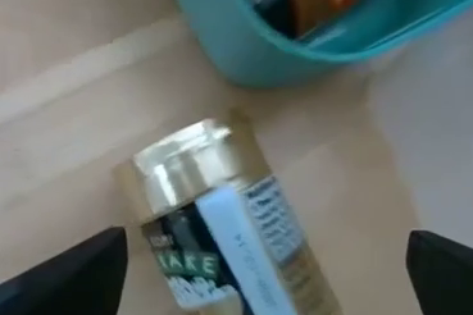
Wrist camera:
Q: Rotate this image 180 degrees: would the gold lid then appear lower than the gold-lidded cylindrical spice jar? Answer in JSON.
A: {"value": "yes"}
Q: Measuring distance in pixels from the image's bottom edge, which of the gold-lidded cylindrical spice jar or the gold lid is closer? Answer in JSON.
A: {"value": "the gold-lidded cylindrical spice jar"}
